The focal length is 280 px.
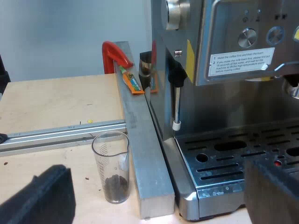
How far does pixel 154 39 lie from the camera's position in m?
0.488

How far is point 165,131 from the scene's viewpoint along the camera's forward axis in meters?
0.477

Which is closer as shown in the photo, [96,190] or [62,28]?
[96,190]

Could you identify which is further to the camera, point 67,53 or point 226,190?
point 67,53

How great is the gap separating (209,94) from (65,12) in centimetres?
87.5

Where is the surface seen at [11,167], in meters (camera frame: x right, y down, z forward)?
(-0.252, 0.086, 0.508)

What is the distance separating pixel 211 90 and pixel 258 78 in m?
0.137

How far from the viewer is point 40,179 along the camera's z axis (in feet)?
0.332

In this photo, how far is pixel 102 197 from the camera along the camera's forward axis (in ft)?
1.503

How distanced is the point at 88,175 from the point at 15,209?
0.422 meters

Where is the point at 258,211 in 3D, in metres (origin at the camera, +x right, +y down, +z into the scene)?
(0.040, 0.035, 0.108)

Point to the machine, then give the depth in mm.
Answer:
(224, 116), 485 mm

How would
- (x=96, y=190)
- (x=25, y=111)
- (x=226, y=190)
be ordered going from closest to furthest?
(x=226, y=190), (x=96, y=190), (x=25, y=111)

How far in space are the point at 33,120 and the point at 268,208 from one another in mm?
593

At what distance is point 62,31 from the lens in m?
1.152

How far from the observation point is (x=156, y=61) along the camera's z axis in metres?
0.494

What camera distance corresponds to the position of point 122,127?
0.548 metres

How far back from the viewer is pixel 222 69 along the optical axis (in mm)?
293
